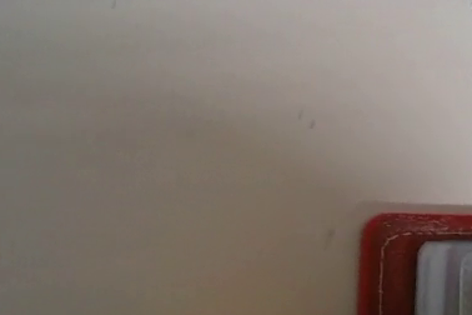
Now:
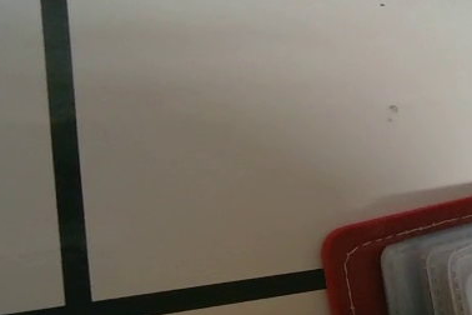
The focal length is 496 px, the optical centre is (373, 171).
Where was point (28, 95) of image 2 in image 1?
out of view
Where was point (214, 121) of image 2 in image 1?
[137, 271]
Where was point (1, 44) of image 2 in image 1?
out of view
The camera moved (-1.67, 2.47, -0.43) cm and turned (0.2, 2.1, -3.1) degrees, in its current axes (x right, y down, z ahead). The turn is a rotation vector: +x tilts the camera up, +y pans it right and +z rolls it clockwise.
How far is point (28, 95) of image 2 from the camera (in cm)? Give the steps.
In image 1: out of view, so can't triangulate
Depth by eye ~ 8.0 cm
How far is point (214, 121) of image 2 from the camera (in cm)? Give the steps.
In image 1: (137, 271)
Lens distortion: small
Without the rotation = (137, 271) rotated by (-0.2, -2.1, 3.1) degrees = (109, 261)
Shift in y = 261 - 121 = 140 px
Pixels from centre = 261 - 171 = 90 px
Depth = (focal length * move down - pixels from centre * move ahead) / shift = (496 * 2.47 - 90 * (-0.43)) / 140 = (1225.12 - (-38.7)) / 140 = 1263.82 / 140 = 9.0 cm
